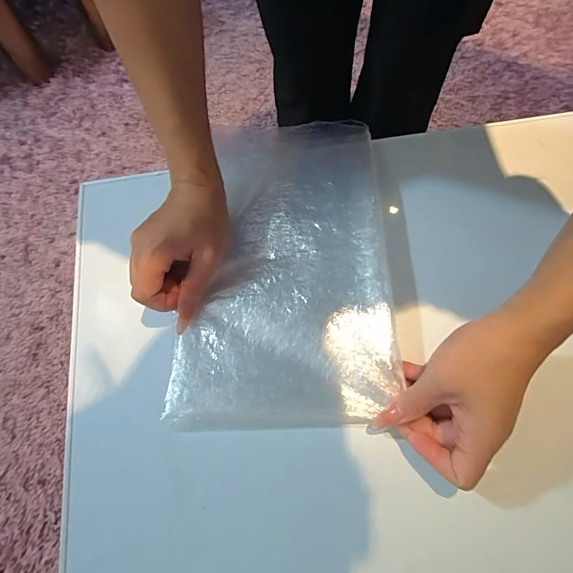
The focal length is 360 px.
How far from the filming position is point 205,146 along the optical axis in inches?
11.35

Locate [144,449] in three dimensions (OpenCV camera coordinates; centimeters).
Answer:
(-10.4, 12.0, 26.7)

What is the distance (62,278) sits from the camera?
83.5cm

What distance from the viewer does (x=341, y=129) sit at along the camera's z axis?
351 mm

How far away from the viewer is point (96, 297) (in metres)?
0.319

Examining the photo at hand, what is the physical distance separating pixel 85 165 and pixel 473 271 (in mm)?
964

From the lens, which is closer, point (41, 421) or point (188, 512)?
point (188, 512)

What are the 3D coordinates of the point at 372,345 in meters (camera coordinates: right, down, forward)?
(0.067, 0.045, 0.281)

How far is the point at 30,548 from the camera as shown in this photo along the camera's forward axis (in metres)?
0.613

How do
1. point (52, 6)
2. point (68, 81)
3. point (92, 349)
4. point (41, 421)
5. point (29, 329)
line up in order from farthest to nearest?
point (52, 6), point (68, 81), point (29, 329), point (41, 421), point (92, 349)

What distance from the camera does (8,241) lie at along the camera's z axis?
851mm

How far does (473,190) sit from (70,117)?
1054mm

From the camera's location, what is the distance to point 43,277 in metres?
0.827

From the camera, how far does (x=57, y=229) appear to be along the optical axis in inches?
34.44

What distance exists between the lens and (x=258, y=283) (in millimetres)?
304

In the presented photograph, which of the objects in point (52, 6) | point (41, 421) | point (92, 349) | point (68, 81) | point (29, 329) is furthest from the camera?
point (52, 6)

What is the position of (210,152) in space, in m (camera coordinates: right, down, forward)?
(-0.061, -0.108, 0.292)

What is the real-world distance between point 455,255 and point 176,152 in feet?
0.879

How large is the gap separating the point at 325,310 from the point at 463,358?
107 mm

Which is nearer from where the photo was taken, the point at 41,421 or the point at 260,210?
the point at 260,210

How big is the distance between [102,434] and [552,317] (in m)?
0.311

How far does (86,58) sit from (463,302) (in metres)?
1.213

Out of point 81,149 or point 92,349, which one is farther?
point 81,149
